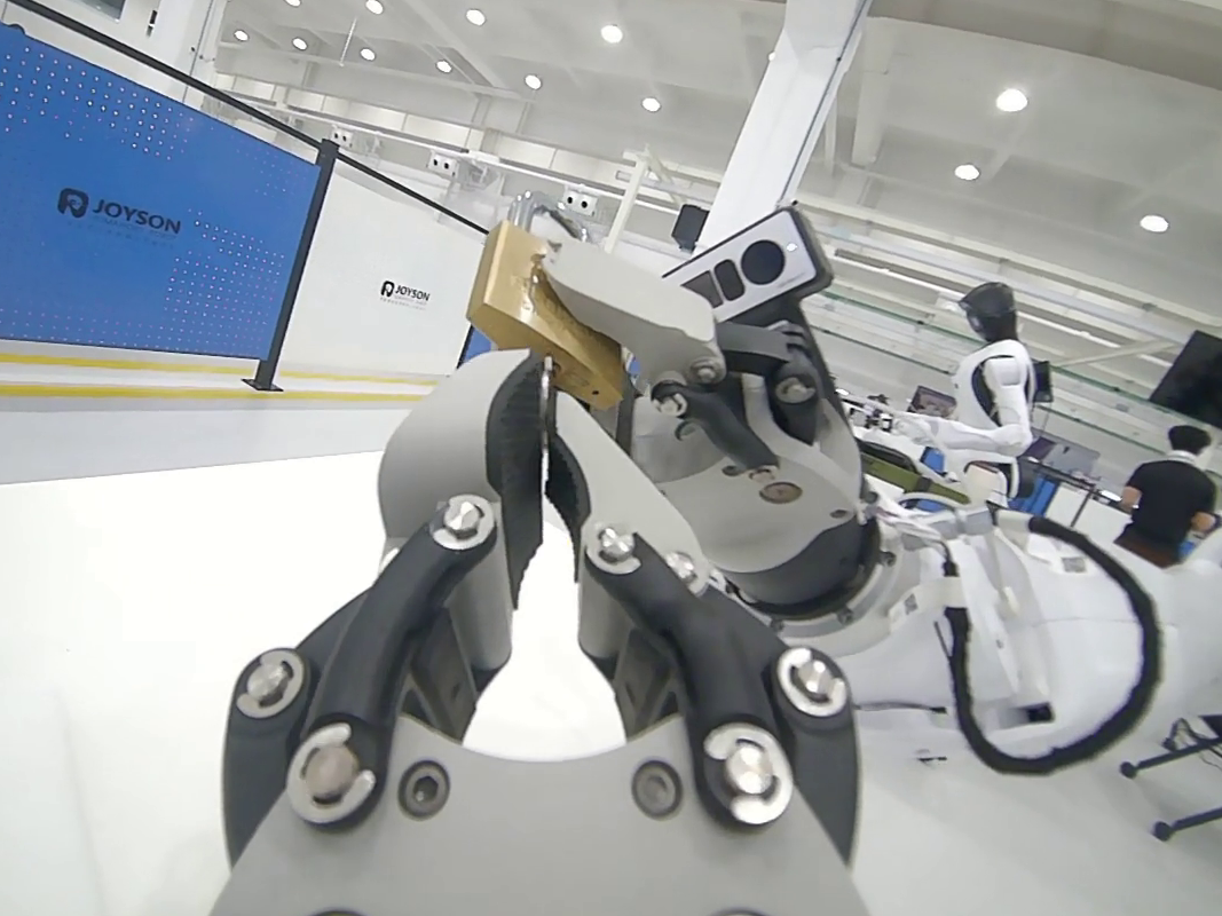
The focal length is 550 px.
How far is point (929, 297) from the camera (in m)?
5.669
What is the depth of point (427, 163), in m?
6.871
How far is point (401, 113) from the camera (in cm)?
679.1
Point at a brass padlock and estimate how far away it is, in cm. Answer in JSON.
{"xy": [514, 308], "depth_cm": 12.0}
